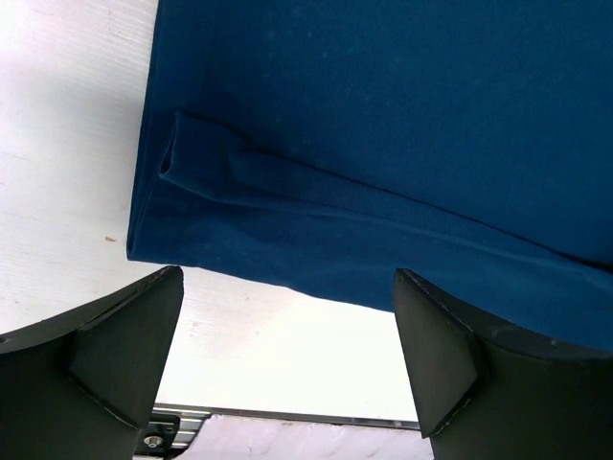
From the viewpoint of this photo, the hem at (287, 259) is 277 mm away.
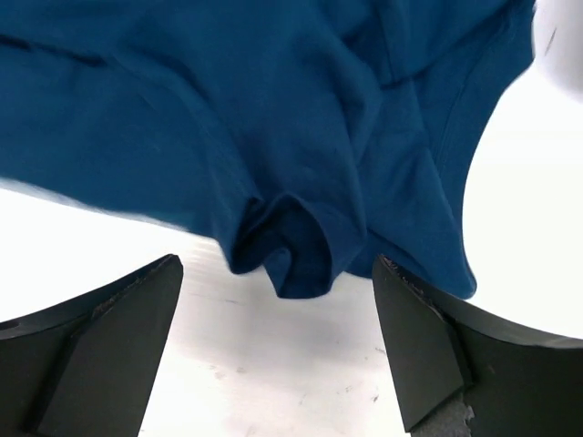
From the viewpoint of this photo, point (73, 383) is 76 mm away.
